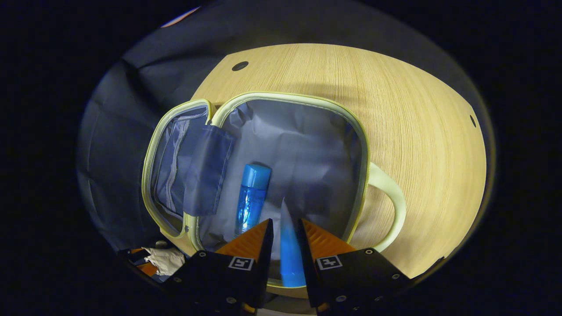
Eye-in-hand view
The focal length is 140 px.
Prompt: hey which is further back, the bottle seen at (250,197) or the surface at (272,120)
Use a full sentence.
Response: Of the pair the bottle seen at (250,197) and the surface at (272,120), the one farther out is the surface at (272,120).

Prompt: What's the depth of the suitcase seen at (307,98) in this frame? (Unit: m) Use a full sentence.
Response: The camera sees the suitcase seen at (307,98) at a depth of 0.153 meters.

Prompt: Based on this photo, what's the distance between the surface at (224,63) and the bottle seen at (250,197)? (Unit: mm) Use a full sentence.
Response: In the real scene, the surface at (224,63) and the bottle seen at (250,197) are separated by 521 millimeters, point to point.

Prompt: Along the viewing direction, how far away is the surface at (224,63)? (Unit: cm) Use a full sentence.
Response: Measured from the camera, the surface at (224,63) is 36.1 centimeters away.

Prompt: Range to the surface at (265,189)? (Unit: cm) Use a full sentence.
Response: In camera coordinates, the surface at (265,189) has a depth of 19.3 centimeters.

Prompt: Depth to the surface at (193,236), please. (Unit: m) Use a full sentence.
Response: From the lens, the surface at (193,236) is about 0.150 meters away.

